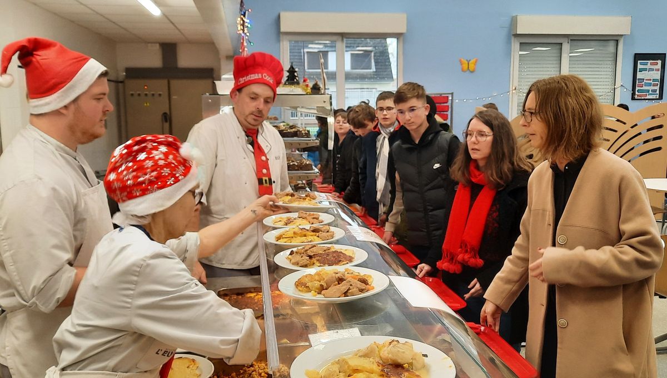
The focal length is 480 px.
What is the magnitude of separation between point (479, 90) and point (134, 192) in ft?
32.1

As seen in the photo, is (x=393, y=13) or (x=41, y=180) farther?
(x=393, y=13)

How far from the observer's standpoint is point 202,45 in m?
10.2

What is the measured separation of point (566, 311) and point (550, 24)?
963 centimetres

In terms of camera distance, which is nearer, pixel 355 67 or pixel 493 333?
pixel 493 333

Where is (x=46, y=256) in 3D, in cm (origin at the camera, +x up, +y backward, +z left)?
(-21, -147, 88)

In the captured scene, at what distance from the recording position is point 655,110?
5.98 metres

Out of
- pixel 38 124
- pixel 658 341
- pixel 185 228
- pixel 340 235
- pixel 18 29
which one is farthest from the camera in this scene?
pixel 18 29

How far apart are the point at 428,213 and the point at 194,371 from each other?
189 centimetres

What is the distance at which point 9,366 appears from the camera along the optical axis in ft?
5.23

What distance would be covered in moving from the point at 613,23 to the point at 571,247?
1024 cm

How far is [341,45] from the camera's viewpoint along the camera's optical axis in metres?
9.84

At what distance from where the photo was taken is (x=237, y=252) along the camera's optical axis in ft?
8.36

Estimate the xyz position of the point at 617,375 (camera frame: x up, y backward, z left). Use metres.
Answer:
(-0.65, -1.65, -0.99)

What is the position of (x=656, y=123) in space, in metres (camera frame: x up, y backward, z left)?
(0.83, -6.02, -4.09)

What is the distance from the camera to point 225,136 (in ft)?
8.52

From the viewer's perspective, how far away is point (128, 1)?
6336 millimetres

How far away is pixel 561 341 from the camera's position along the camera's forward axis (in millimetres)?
1740

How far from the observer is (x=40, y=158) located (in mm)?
1594

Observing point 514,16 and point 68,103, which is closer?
point 68,103

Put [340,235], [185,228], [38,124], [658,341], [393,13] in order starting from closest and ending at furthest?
[185,228]
[38,124]
[340,235]
[658,341]
[393,13]

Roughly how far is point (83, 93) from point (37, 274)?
2.16ft

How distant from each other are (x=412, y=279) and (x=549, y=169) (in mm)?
749
